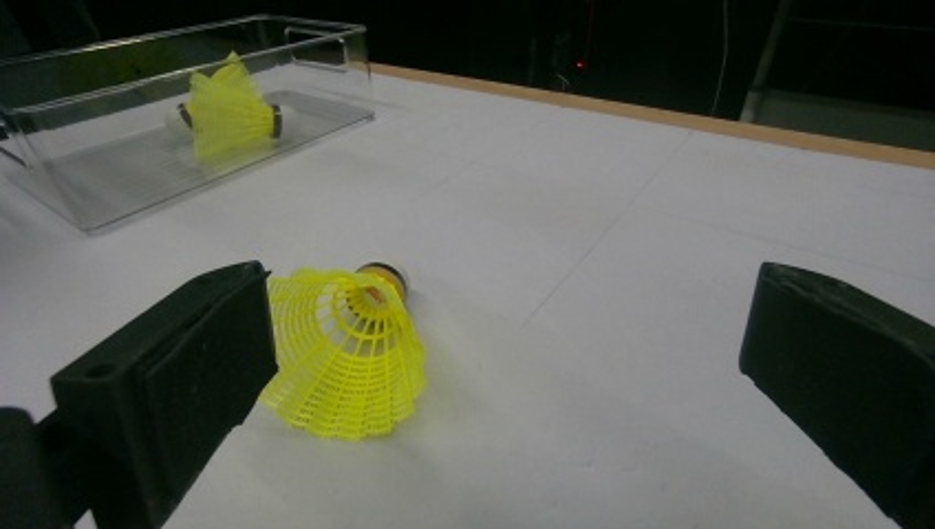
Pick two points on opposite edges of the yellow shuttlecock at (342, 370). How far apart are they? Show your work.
Actual span ≈ 6.1 cm
Edge pixels: (342, 272), (342, 437)
Span in the image = 437 - 272 = 165 px
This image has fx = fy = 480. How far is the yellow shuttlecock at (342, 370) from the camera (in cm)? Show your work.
Distance from the camera = focal length × actual span / span in the image = 480 × 6.1 / 165 = 17.7 cm
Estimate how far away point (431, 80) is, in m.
0.535
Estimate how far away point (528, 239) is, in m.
0.271
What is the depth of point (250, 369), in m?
0.078
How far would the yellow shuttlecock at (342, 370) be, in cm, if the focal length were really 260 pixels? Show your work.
Distance from the camera = focal length × actual span / span in the image = 260 × 6.1 / 165 = 9.6 cm
